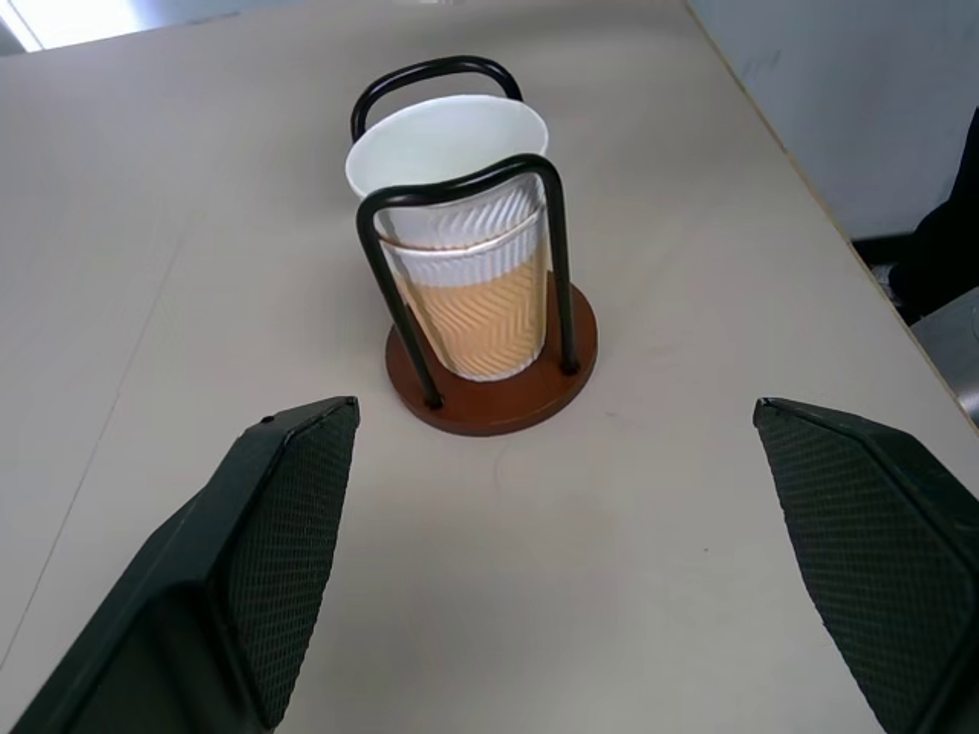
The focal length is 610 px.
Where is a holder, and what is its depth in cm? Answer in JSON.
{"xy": [470, 409], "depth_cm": 26.6}
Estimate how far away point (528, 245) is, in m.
0.216
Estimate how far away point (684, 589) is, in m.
0.223
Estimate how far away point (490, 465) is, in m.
0.264
